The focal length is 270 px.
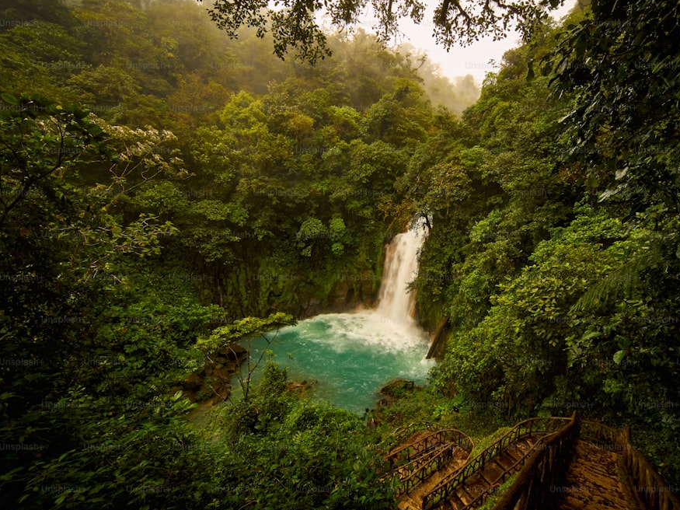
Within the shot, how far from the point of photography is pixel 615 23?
85.3 inches

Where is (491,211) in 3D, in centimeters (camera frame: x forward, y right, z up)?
(1051, 569, 169)

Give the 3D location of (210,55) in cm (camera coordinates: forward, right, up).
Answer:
(2012, -1011, 1557)

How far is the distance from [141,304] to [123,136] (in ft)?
19.4

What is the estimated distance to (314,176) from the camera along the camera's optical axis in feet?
53.4

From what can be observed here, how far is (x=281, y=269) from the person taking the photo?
16.1 meters

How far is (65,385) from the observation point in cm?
322

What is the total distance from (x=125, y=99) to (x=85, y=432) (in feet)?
49.2

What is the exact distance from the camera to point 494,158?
9267 mm

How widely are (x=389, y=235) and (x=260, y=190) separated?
767 cm

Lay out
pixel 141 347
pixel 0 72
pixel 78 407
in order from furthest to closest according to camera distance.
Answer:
pixel 0 72 > pixel 141 347 > pixel 78 407

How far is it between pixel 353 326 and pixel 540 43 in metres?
17.0

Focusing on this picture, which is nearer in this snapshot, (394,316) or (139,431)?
(139,431)

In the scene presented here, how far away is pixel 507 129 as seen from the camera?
9.88 m

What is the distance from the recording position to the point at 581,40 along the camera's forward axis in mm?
2194

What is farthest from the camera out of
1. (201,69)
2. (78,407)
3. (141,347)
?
(201,69)

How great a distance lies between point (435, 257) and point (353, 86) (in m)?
18.2

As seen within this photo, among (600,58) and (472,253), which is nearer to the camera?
(600,58)

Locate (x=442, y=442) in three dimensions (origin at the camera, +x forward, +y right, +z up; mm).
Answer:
(7163, 2596, -4795)

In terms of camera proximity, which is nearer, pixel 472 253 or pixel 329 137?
pixel 472 253

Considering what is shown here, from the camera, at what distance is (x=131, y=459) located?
8.12 ft

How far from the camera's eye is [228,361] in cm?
1131

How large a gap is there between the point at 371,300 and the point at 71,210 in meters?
15.0
